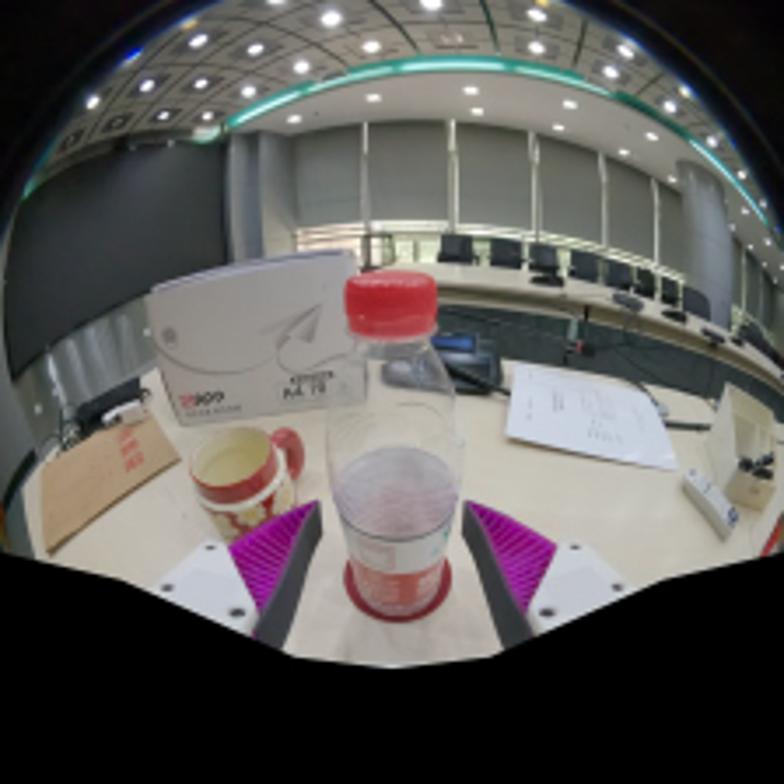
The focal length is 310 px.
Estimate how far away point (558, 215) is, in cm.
387.3
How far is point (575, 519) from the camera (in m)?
0.255
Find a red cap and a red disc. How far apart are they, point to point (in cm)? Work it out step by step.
Red cap: pixel (386, 302), depth ≈ 9.2 cm
Red disc: pixel (348, 582), depth ≈ 21.6 cm
Gap across the image ≈ 19.0 cm
Depth gap = 21.6 − 9.2 = 12.4 cm
Total distance = √(gap across the image² + depth gap²) = √(19.0² + 12.4²) = 22.7 cm
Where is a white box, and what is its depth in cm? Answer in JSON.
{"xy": [267, 337], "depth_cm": 37.5}
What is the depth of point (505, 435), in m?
0.388
